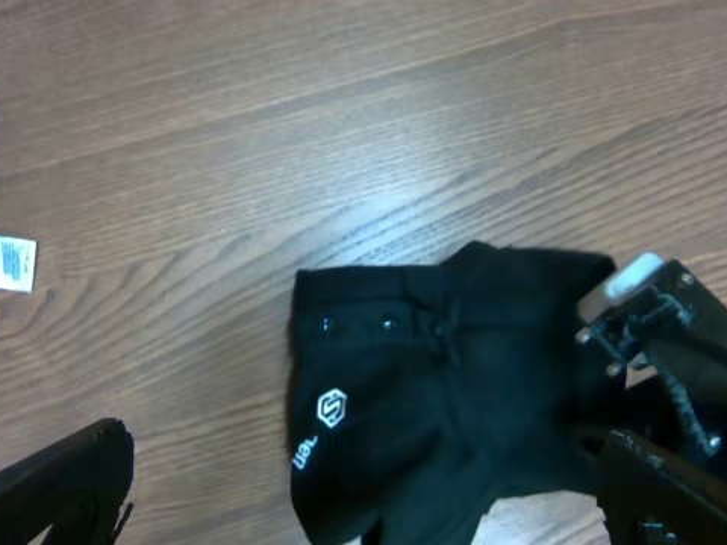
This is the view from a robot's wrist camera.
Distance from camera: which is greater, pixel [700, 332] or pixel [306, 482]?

pixel [306, 482]

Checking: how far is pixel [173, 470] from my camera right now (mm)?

355

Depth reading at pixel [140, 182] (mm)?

369

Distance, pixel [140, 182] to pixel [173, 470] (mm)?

213

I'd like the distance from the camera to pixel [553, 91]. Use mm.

404

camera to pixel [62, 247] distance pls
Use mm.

360

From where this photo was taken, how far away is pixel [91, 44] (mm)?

374

